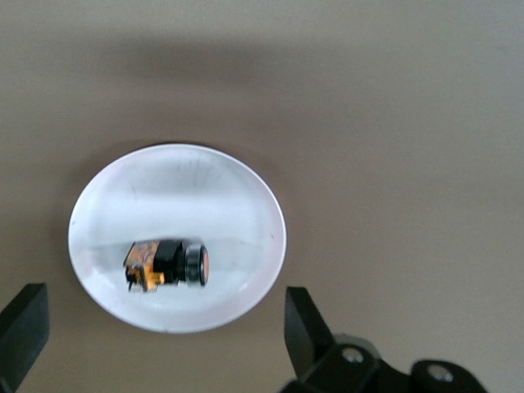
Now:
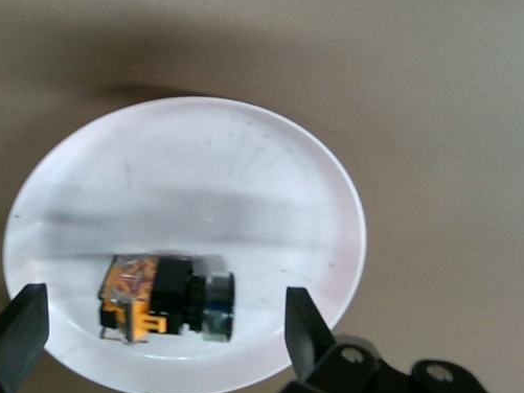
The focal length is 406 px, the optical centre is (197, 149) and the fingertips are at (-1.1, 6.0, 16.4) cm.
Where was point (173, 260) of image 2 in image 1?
[168, 241]
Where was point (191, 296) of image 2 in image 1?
[177, 260]
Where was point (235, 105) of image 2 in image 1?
[187, 146]
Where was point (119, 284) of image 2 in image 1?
[136, 257]
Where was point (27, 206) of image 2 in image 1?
[79, 217]
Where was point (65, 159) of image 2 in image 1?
[96, 187]
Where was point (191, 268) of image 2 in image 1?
[180, 245]
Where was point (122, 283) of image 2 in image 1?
[138, 257]
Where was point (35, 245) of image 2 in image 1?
[85, 240]
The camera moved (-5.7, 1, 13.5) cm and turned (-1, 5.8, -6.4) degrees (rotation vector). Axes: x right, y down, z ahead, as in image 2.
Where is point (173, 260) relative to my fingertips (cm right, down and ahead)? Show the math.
Same point in image 1: (168, 241)
Lens distortion: small
Without the rotation = (168, 241) rotated by (1, -5.8, 6.4) degrees = (117, 229)
Parallax in x = 117 − 173 = -56 px
Pixels from centre = 117 − 197 = -80 px
Depth = (focal length × move right − pixels from centre × move ahead) ÷ parallax = (406 × (-5.7) − (-80) × 13.5) ÷ (-56) = (-2314.2 − (-1080)) ÷ (-56) = -1234.2 ÷ (-56) = 22.0 cm
Right of the camera = (x − centre x) × depth ÷ focal length = (173 − 197) × 22.0 ÷ 406 = -1.3 cm
Down from the camera = (y − centre y) × depth ÷ focal length = (260 − 149) × 22.0 ÷ 406 = 6.0 cm
Offset = (right, down, depth) − fingertips = (-1.3, 6.0, 22.0) − (-1.1, 6.0, 16.4) = (-0.2, 0.0, 5.6) cm
Between the fingers? no
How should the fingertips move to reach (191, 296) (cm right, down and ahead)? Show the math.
Same point in image 1: (177, 260)
Lens distortion: small
Without the rotation = (177, 260) rotated by (1, -5.8, 6.4) degrees = (124, 248)
Parallax in x = 124 − 191 = -67 px
Pixels from centre = 124 − 197 = -73 px
Depth = (focal length × move right − pixels from centre × move ahead) ÷ parallax = (406 × (-5.7) − (-73) × 13.5) ÷ (-67) = (-2314.2 − (-985.5)) ÷ (-67) = -1328.7 ÷ (-67) = 19.8 cm
Right of the camera = (x − centre x) × depth ÷ focal length = (191 − 197) × 19.8 ÷ 406 = -0.3 cm
Down from the camera = (y − centre y) × depth ÷ focal length = (296 − 149) × 19.8 ÷ 406 = 7.2 cm
Offset = (right, down, depth) − fingertips = (-0.3, 7.2, 19.8) − (-1.1, 6.0, 16.4) = (0.8, 1.2, 3.4) cm
Between the fingers? no
